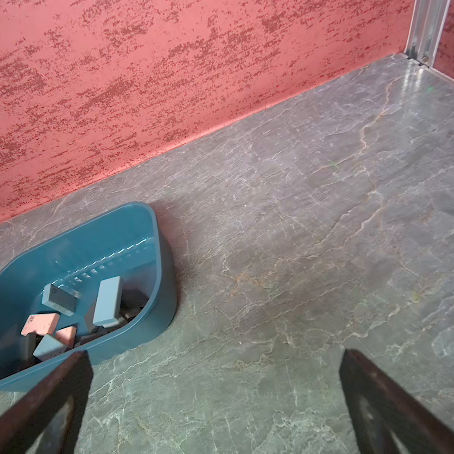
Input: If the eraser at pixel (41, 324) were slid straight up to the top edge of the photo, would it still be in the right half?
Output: no
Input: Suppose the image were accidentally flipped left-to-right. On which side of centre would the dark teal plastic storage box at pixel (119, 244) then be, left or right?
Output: right
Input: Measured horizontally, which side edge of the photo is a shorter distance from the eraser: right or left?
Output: left
